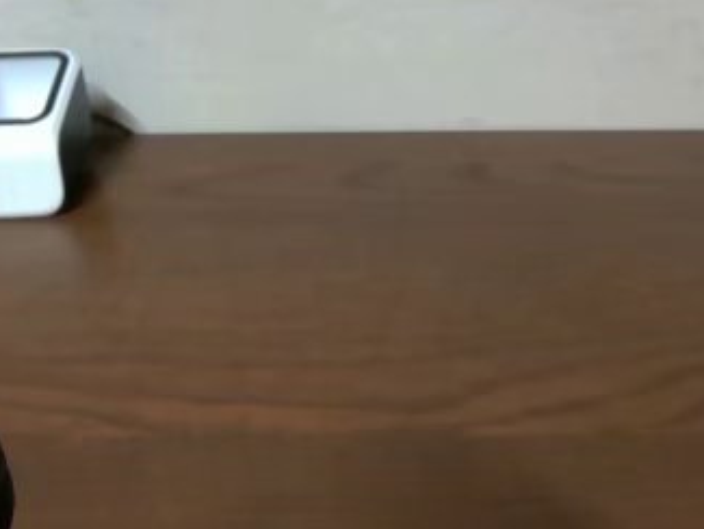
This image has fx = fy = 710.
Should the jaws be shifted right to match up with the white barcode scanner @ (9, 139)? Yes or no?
no

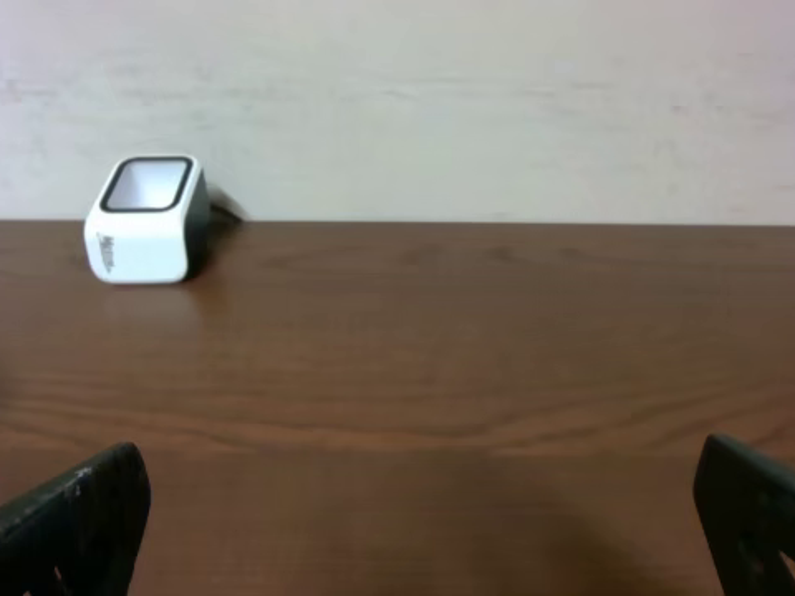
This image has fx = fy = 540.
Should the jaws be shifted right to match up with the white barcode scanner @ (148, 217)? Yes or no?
no

